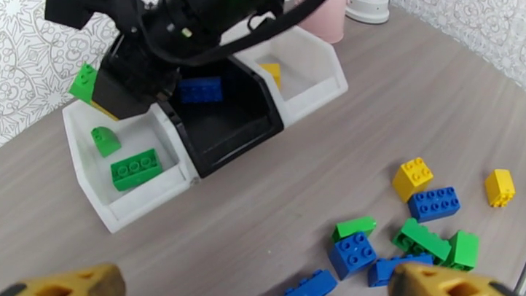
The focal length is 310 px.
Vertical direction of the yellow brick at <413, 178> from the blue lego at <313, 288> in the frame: up
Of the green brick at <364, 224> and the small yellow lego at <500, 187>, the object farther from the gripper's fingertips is the small yellow lego.
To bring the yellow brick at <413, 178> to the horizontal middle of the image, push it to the left.
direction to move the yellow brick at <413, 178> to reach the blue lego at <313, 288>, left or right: left
